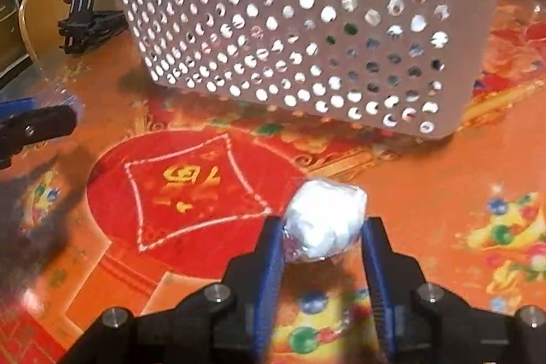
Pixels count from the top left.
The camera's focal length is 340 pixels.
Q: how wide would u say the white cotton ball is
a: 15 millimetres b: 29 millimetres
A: b
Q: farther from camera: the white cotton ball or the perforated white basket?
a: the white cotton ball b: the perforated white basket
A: b
